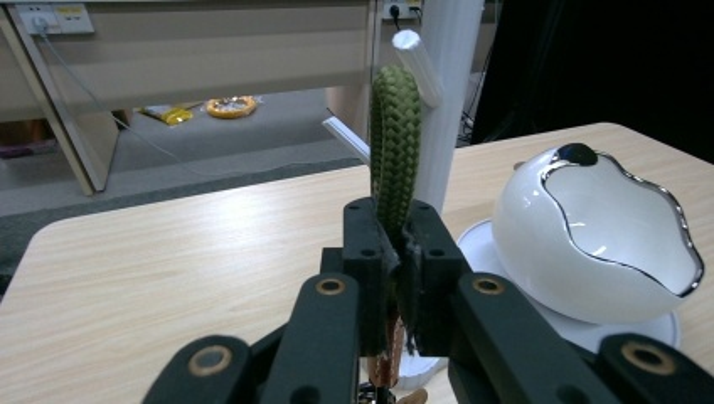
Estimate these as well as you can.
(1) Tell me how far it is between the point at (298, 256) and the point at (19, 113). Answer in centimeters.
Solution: 141.3
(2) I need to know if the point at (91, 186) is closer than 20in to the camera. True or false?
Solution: false
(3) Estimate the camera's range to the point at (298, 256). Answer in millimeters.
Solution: 329
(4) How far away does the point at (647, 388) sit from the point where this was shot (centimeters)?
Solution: 4.8
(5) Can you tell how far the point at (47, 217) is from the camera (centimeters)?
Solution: 132.4
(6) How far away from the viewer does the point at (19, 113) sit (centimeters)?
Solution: 119.8
